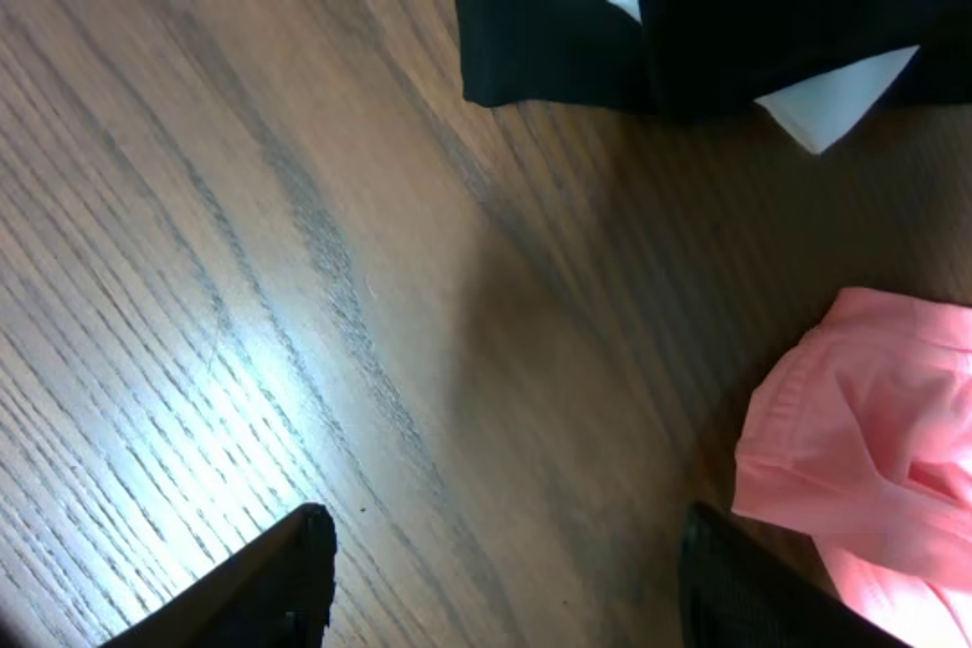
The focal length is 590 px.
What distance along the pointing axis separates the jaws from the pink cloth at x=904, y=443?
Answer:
~76 mm
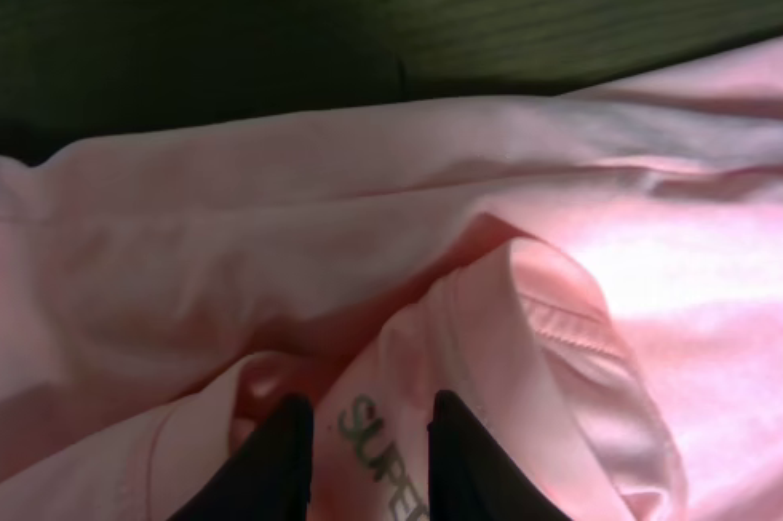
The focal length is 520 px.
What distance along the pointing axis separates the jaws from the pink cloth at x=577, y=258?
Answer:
~39 mm
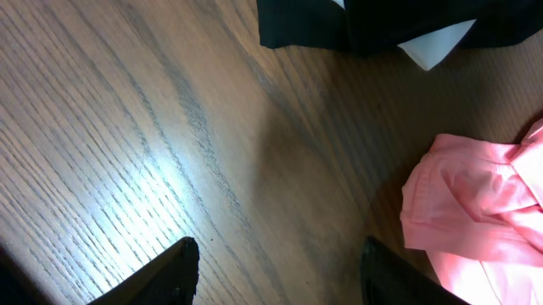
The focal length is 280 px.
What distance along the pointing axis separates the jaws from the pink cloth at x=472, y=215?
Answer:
~77 mm
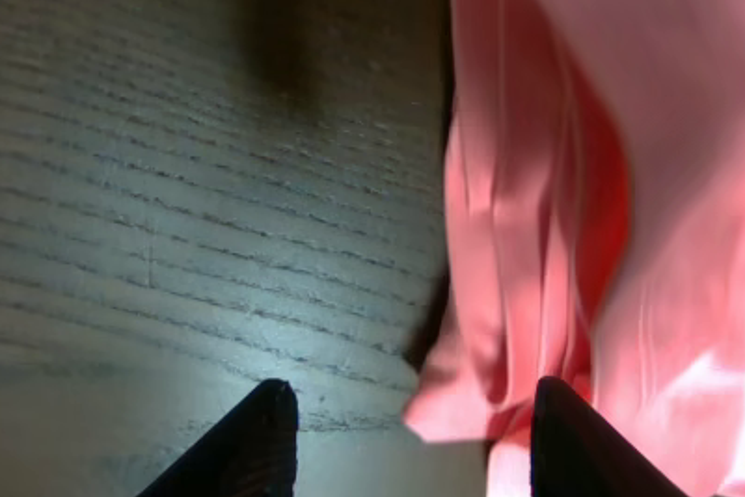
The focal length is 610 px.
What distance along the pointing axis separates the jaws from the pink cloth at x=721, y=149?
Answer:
~64 mm
